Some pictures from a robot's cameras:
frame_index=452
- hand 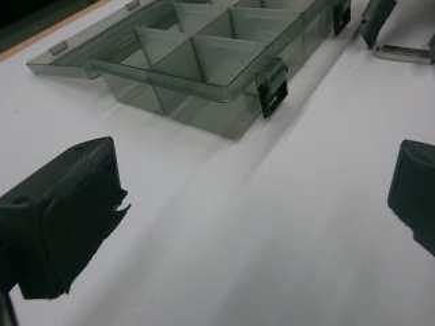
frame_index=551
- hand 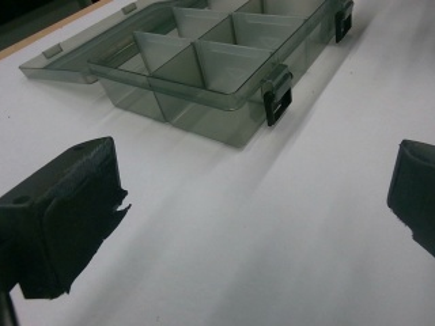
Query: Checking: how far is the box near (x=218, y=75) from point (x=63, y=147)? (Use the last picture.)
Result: 126 millimeters
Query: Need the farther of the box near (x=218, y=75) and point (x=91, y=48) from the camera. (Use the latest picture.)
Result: point (x=91, y=48)
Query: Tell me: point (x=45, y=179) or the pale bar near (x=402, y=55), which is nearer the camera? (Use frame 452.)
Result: point (x=45, y=179)
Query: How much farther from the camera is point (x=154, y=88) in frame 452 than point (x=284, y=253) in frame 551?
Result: 67 millimeters
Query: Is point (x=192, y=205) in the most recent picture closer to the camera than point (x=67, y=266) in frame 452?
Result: no
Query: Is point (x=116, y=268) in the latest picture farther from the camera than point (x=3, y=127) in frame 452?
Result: no
